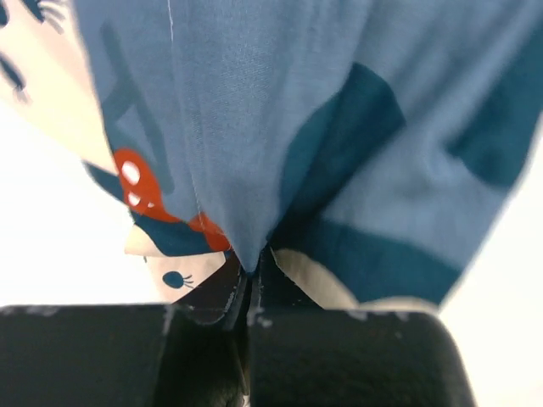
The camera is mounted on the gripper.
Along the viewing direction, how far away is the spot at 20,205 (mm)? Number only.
191
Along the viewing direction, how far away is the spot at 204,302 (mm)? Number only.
78
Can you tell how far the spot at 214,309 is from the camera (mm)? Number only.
72
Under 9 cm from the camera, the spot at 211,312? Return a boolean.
true
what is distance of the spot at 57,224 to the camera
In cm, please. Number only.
19.4
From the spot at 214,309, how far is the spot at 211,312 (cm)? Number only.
0.3
